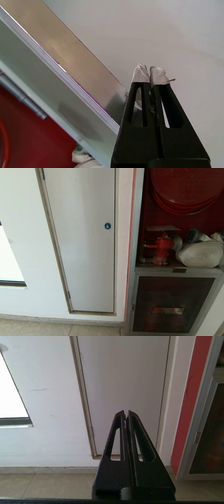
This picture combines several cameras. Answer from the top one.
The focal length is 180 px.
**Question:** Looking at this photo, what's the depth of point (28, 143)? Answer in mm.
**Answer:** Roughly 733mm.

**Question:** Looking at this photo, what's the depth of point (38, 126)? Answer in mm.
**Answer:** Roughly 763mm.

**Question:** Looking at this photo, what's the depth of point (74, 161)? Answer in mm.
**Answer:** Roughly 708mm.

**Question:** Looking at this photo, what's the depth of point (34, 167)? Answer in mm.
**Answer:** Roughly 719mm.

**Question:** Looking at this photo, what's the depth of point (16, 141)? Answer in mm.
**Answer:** Roughly 707mm.

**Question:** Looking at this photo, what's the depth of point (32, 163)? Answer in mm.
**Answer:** Roughly 720mm.

